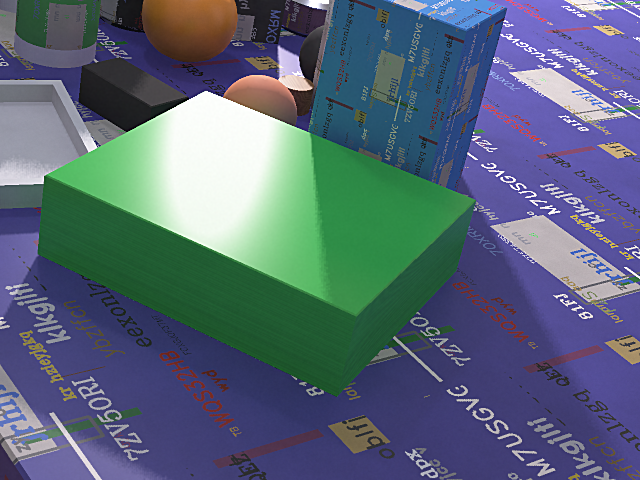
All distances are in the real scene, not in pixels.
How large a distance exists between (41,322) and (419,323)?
227 millimetres

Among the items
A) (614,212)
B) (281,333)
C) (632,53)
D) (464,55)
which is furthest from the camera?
(632,53)

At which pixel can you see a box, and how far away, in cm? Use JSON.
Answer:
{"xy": [257, 235], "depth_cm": 72.3}

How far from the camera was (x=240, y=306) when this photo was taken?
2.316 feet

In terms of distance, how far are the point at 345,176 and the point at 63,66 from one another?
0.305m

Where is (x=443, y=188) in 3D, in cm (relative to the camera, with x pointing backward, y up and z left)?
(-81.8, 3.3, -7.9)

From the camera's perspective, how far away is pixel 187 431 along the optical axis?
2.136 ft

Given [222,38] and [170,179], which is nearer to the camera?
[170,179]

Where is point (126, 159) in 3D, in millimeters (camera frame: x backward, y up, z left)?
(-771, 49, 117)

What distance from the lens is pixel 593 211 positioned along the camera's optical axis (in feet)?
3.137

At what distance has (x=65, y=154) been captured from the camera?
872 mm

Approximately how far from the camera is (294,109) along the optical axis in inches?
36.06

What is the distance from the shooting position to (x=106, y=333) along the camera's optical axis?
0.710 metres

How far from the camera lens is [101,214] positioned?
728 mm

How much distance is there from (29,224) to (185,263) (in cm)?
13.4

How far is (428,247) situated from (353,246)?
1.90 inches

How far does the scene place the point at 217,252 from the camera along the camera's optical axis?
2.295 feet

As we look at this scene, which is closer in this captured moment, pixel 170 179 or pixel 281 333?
pixel 281 333
